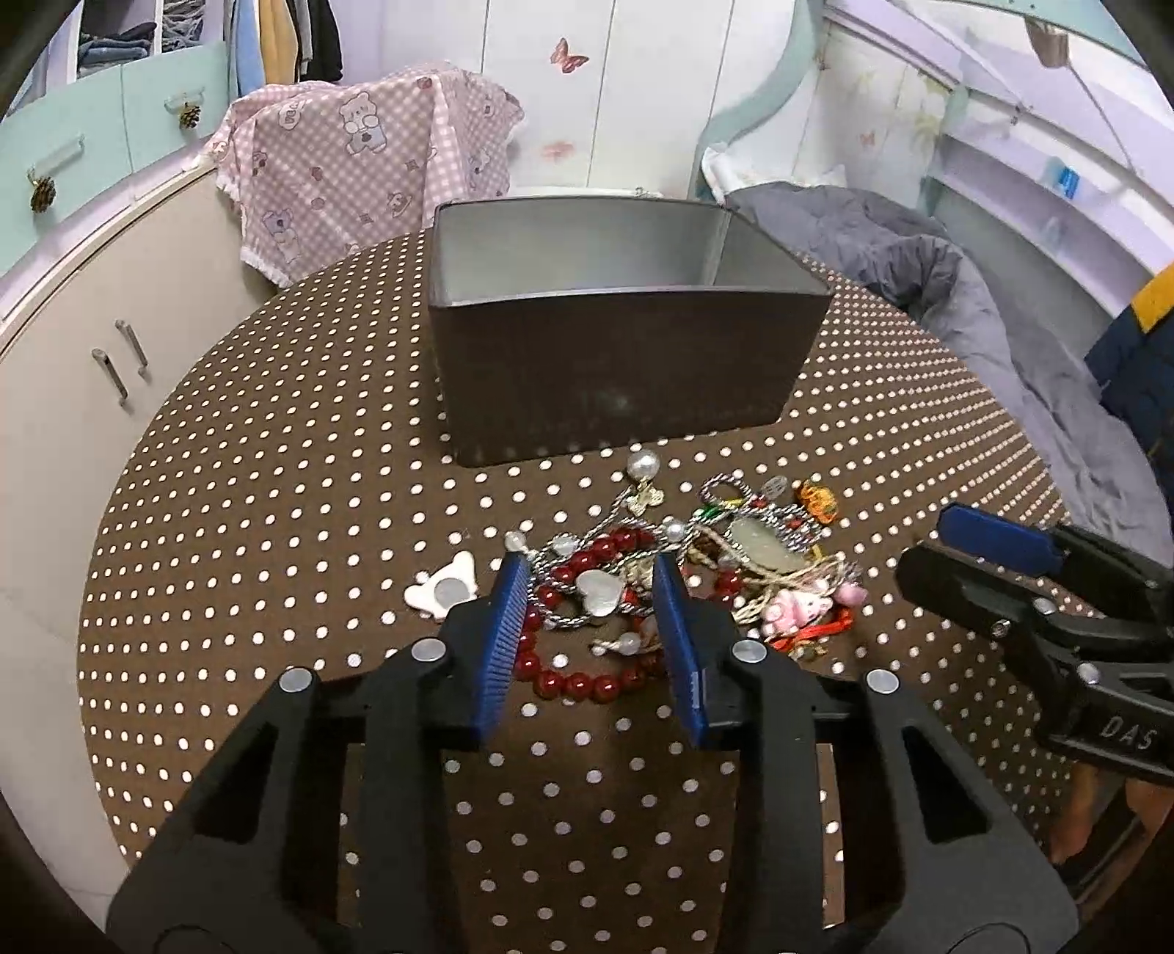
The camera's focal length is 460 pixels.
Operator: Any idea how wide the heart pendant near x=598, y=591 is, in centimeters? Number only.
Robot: 1.3
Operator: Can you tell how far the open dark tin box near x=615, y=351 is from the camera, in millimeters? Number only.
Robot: 138
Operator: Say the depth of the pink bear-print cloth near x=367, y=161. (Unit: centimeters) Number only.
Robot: 64.7
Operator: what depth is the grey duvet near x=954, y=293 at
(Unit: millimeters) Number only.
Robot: 662
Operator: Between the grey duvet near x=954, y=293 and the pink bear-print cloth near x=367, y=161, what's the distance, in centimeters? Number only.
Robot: 118.0
